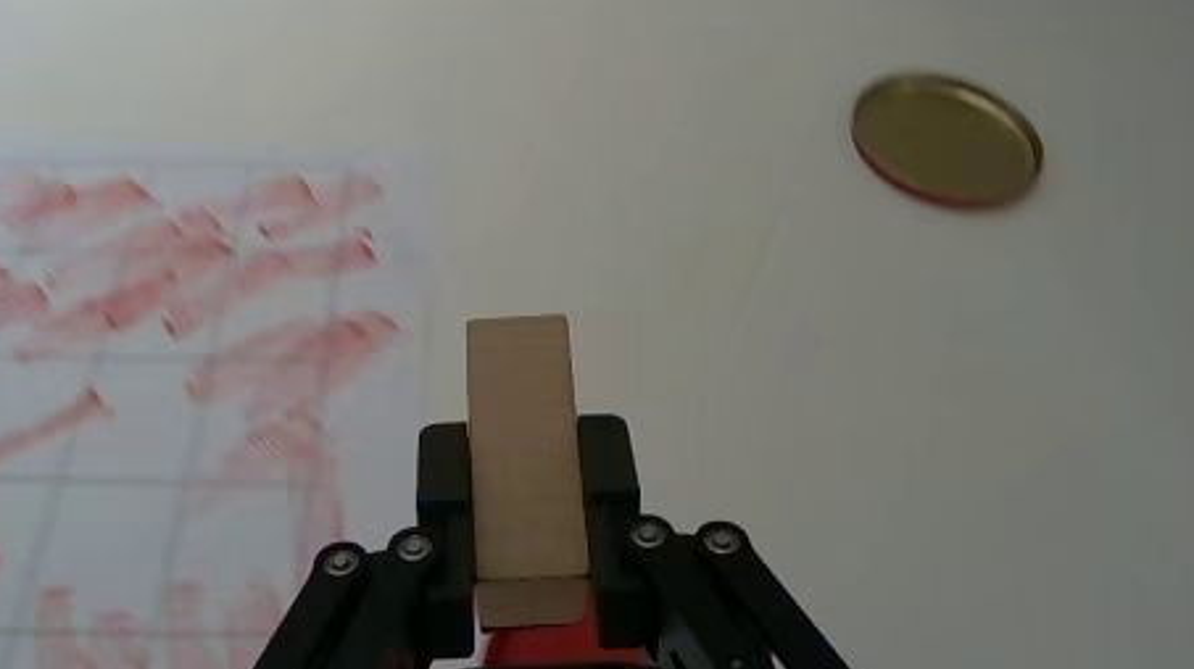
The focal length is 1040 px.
the round gold metal lid, width
[inches] Just the number.
Answer:
2.6
If I'm looking through this camera, how far away is the round gold metal lid in inches? Just the number.
Answer:
14.6
What distance separates the round gold metal lid at <934, 133> from the paper at <19, 433> in inches? Just the number.
Answer:
12.3
Tell me the distance from the viewpoint to the paper at <19, 433>. [inches] Just the number.
Answer:
11.0
